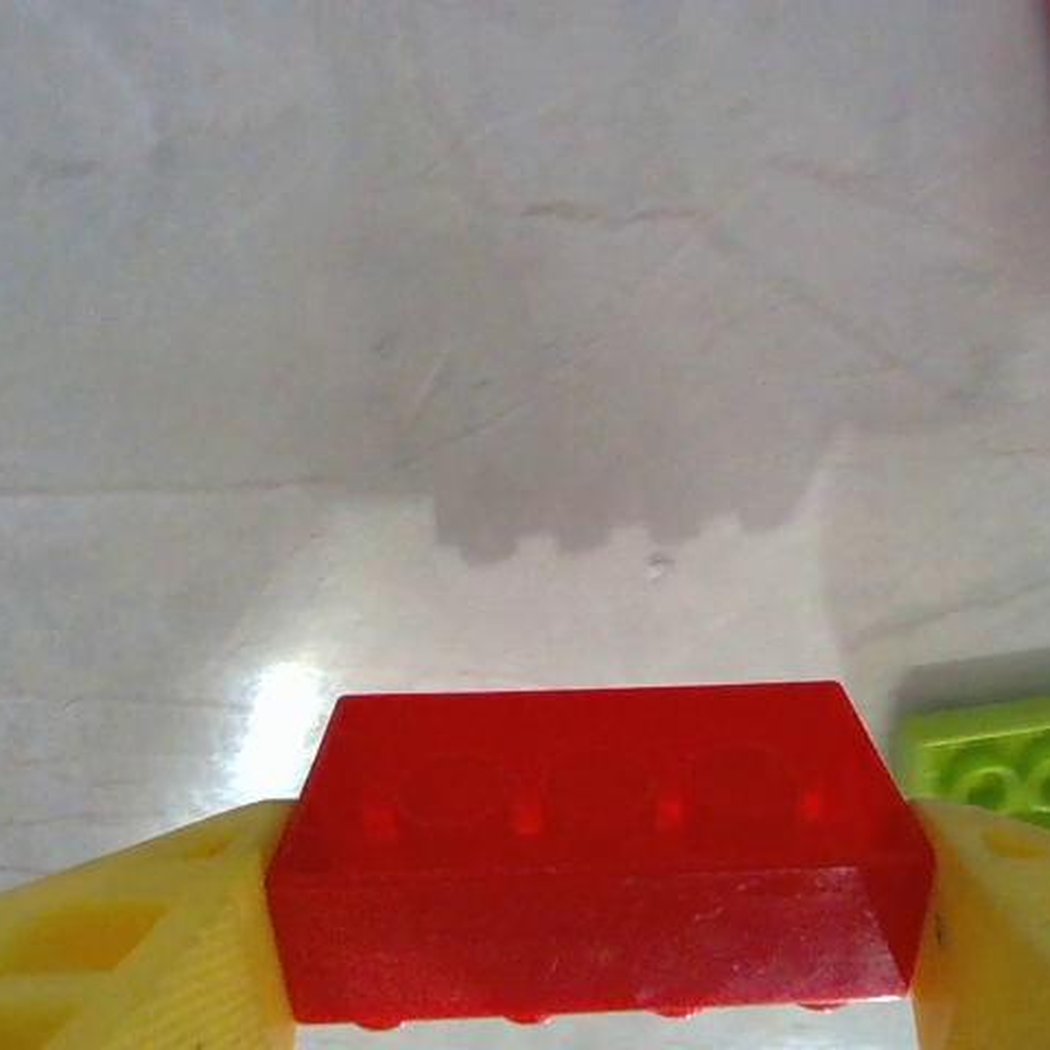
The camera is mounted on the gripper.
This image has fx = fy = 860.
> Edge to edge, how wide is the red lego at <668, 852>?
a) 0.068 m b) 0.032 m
b)
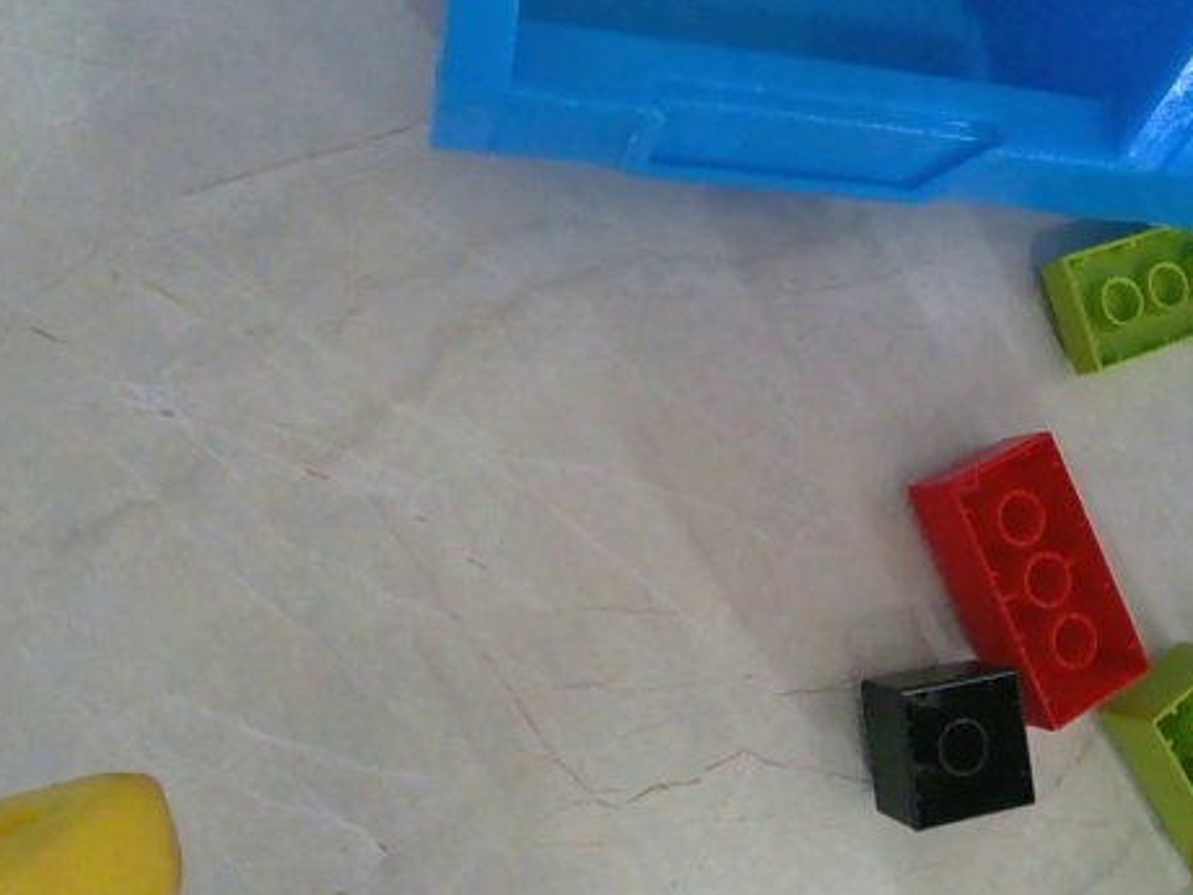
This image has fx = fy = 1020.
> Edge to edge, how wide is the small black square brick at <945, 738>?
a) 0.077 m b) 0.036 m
b)
